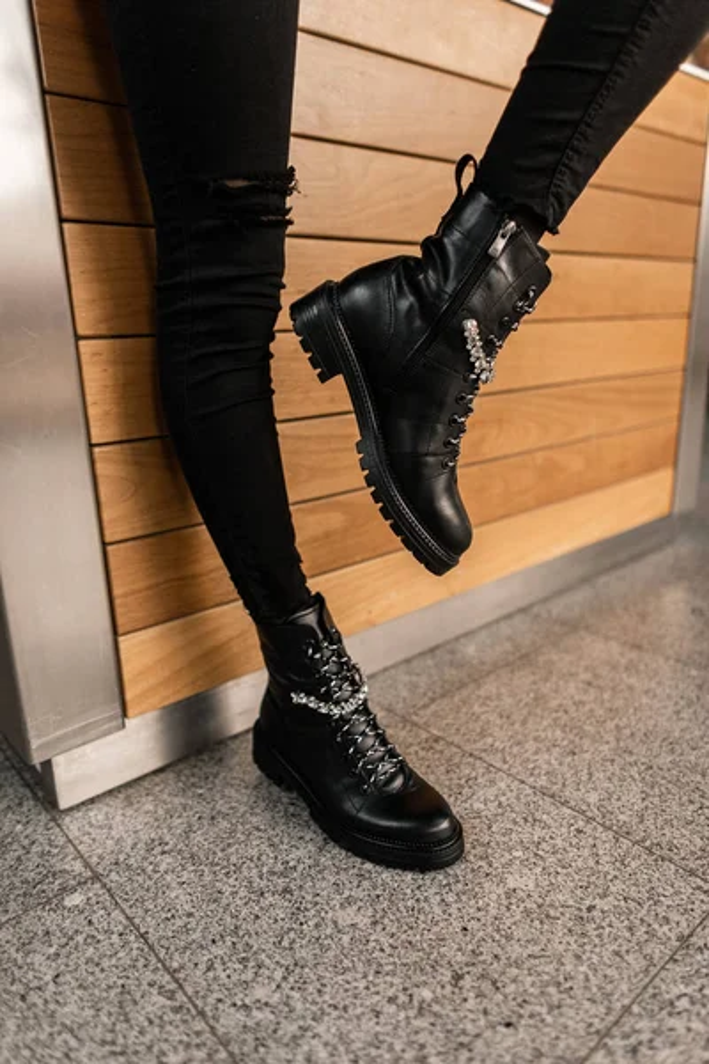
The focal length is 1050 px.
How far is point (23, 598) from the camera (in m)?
0.818
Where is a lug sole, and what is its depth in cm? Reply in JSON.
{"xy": [369, 447], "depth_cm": 75.8}
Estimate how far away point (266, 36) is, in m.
0.701
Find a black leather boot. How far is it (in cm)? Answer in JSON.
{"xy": [426, 359], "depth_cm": 74.3}
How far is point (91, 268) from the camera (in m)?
0.804
